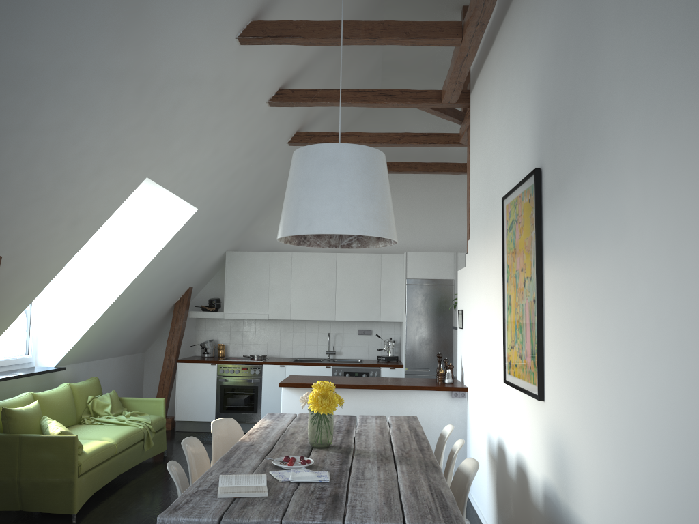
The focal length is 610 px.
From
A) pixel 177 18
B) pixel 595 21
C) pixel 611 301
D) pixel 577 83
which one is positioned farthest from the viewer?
pixel 177 18

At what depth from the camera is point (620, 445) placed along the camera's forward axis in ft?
6.87

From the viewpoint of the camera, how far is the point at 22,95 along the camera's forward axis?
120 inches

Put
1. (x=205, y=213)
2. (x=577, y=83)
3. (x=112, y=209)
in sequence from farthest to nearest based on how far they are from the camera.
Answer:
(x=205, y=213)
(x=112, y=209)
(x=577, y=83)

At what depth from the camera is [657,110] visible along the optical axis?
6.11 ft

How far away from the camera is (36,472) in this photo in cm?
444

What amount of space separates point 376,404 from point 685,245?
4024 millimetres

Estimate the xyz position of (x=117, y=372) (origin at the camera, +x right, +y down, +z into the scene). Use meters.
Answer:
(-2.93, 1.39, 7.64)

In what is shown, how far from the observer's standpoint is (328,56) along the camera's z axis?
608 cm

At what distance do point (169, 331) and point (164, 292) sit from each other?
0.87 metres

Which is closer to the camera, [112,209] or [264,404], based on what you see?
[112,209]

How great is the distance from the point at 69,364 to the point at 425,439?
4392mm

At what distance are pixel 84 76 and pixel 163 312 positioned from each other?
4935 millimetres

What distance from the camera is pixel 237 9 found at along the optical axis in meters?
4.09

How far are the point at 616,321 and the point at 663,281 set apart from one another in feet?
1.24

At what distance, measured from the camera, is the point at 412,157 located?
8.69 meters

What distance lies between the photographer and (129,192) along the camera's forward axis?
472cm

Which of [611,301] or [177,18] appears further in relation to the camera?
[177,18]

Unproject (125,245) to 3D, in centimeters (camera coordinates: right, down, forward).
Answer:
(-230, -16, 620)

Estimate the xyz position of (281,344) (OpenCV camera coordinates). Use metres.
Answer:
(-0.95, 1.16, 8.51)

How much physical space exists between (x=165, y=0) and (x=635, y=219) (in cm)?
278

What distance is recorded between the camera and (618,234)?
2.13 metres

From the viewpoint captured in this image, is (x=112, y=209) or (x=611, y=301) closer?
(x=611, y=301)
